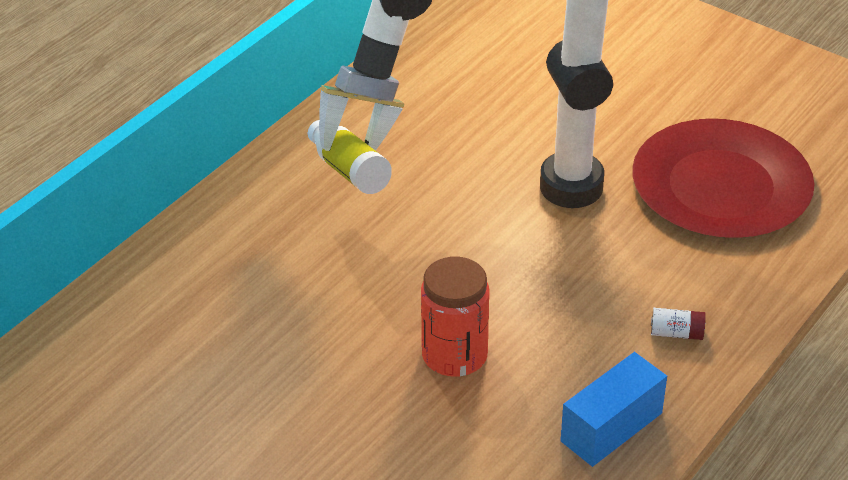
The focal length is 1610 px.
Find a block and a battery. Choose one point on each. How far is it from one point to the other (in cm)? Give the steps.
Block: at (613, 408), depth: about 175.1 cm
Battery: at (678, 323), depth: about 189.0 cm
Gap across the image: about 12.6 cm
Depth gap = 189.0 - 175.1 = 13.9 cm
Distance = sqrt(gap across the image^2 + depth gap^2) = sqrt(12.6^2 + 13.9^2) = 18.8 cm
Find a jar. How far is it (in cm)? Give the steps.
Location: (455, 316)
Edges: (455, 256), (455, 376)
Apparent span = 376 - 256 = 120 px
Actual span: about 14.2 cm
Distance from the camera = focal length * actual span / apparent span = 1610 * 14.2 / 120 = 190.5 cm
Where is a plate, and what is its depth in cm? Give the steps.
Location: (723, 178)
Edges: (633, 172), (813, 184)
Apparent span = sqrt((813 - 633)^2 + (184 - 172)^2) = 180 px
Actual span: about 23.2 cm
Distance from the camera = focal length * actual span / apparent span = 1610 * 23.2 / 180 = 207.5 cm
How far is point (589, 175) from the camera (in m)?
2.07
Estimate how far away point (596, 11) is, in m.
1.89
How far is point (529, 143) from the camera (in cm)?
217.3
